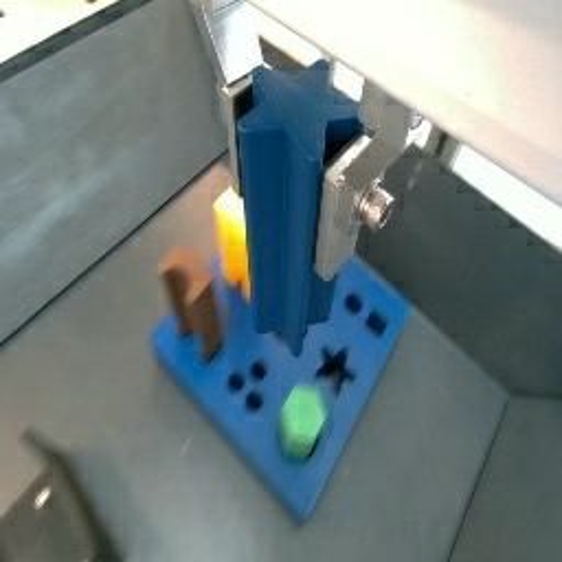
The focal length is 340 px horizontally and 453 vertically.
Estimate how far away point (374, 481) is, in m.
0.39
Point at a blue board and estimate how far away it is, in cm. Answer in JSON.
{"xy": [244, 389], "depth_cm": 37.8}
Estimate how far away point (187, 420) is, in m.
0.41
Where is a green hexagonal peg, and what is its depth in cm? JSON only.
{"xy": [304, 413], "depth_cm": 31.8}
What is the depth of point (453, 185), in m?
0.38
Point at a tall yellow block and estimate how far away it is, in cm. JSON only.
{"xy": [229, 216], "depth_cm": 35.1}
